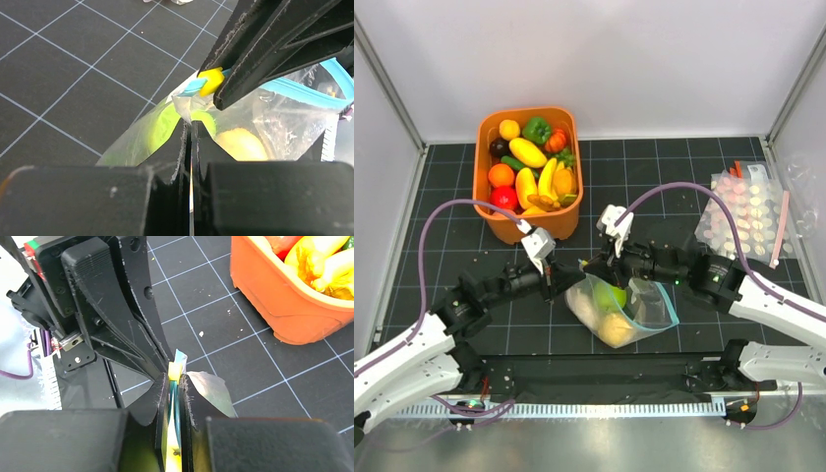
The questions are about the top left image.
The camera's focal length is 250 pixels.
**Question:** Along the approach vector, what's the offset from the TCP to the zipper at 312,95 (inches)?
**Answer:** Roughly 0.4 inches.

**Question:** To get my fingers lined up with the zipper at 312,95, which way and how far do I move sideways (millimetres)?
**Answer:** 70 millimetres right.

